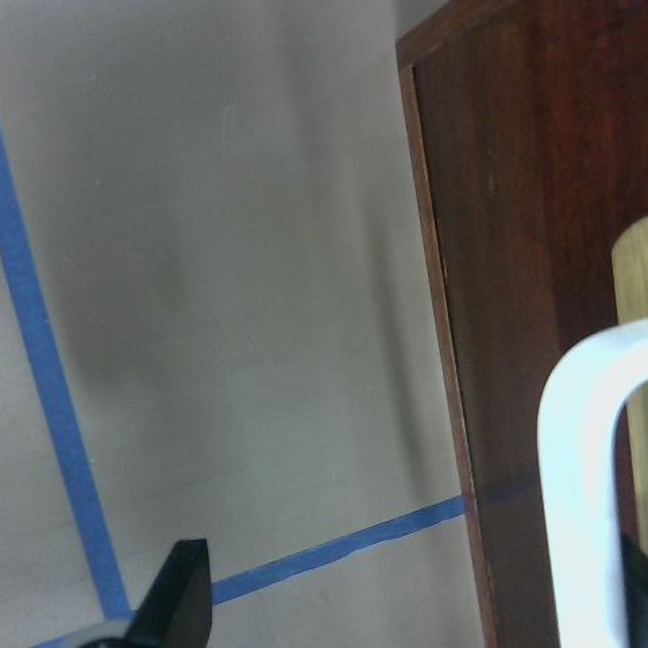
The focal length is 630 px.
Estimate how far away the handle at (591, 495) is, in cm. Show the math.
True size ≈ 6.9 cm
Endpoints: (557, 620), (639, 321)
Size in the image = √((639 - 557)² + (620 - 321)²) = 310 px
Depth = focal length · true size / size in the image = 630 · 6.9 / 310 = 14.0 cm
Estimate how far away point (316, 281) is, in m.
0.263
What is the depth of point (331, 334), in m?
0.267
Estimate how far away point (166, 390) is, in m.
0.246
